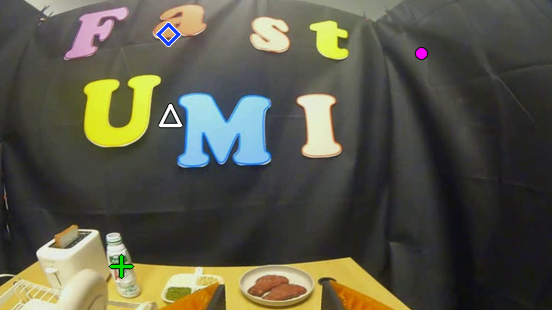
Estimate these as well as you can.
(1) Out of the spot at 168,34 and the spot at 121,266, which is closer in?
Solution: spot at 121,266
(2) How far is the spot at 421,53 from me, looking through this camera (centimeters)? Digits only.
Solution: 84
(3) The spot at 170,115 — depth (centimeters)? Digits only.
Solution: 83
